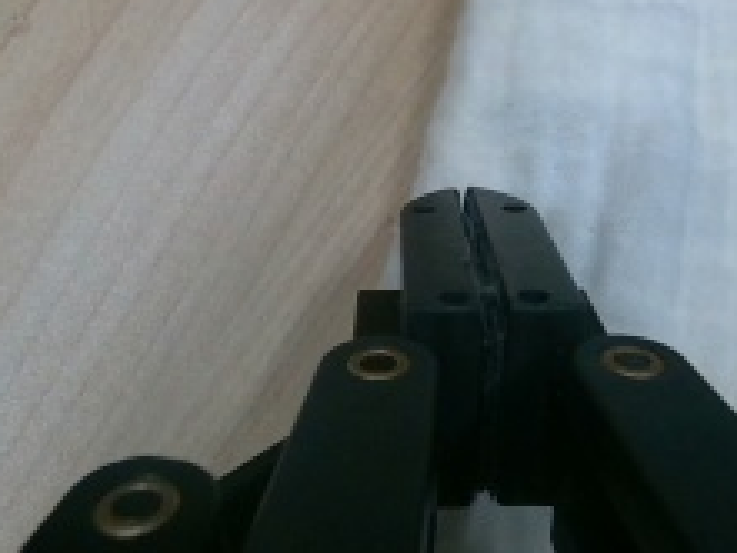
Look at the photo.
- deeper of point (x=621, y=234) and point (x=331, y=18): point (x=331, y=18)
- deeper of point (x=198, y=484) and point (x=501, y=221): point (x=501, y=221)
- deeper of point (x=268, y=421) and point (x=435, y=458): point (x=268, y=421)
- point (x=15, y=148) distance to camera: 12.2 centimeters
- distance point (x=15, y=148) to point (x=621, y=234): 9.8 centimeters
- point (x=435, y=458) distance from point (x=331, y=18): 9.1 centimeters
